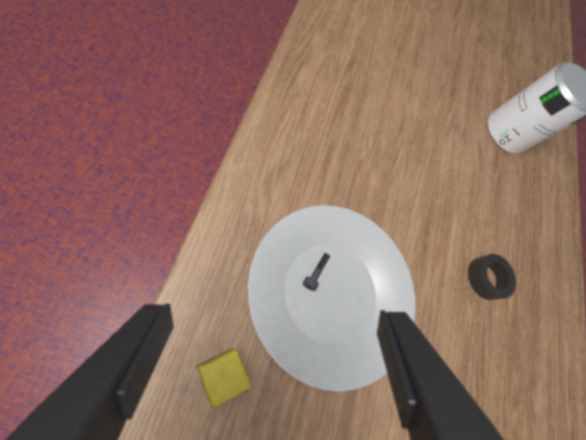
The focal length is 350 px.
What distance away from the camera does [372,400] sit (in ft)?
1.10

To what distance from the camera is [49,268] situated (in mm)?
903

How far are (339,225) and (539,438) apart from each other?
0.32 meters

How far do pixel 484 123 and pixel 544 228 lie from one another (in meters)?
0.17

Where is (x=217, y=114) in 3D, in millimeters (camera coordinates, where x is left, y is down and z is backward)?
(261, -365, -1206)

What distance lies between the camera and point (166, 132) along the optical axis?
3.689 ft

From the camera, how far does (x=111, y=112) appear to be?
108.8 cm

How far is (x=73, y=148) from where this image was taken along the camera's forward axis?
1.02 m

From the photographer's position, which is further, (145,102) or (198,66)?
(198,66)

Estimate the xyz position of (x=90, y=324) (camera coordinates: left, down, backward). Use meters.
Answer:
(0.514, 0.266, -0.892)

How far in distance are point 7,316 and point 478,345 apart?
39.61 inches

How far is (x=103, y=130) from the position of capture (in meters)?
1.06

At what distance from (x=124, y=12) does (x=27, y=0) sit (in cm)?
28.1

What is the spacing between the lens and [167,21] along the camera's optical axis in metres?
1.26

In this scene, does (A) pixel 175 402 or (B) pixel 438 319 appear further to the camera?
(B) pixel 438 319

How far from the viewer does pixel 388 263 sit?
1.233 ft

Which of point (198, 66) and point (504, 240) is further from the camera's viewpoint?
point (198, 66)

